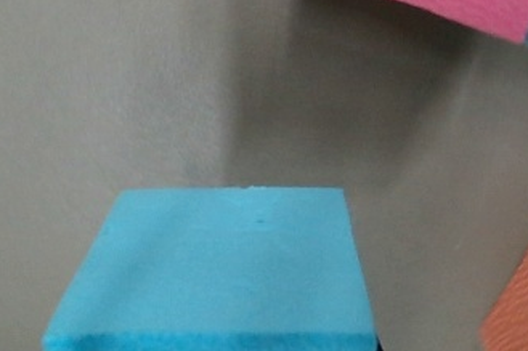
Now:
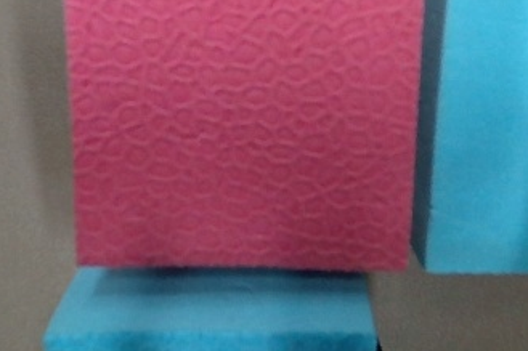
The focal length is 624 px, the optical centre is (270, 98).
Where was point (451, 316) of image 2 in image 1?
[493, 139]
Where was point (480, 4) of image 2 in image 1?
out of view
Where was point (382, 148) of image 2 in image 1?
out of view
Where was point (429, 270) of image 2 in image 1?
out of view
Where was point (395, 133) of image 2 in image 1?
out of view
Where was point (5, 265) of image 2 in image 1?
out of view
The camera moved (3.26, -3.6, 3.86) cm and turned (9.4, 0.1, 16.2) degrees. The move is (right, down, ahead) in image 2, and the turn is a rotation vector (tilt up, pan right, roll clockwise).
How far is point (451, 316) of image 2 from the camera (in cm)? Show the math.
In image 1: (493, 139)
Lens distortion: small
With the camera's turn undone = (493, 139) rotated by (-9.4, -0.1, -16.2) degrees = (512, 177)
Disparity in y = 177 − 316 = -139 px
Pixels from centre = 177 − 98 = 79 px
Depth = (focal length × move down − pixels from centre × move ahead) / disparity = (624 × (-3.6) − 79 × 3.86) / (-139) = (-2246.4 − 304.94) / (-139) = -2551.34 / (-139) = 18.4 cm
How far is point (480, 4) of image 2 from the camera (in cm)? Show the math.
In image 1: out of view, so can't triangulate
Depth ≈ 10.2 cm
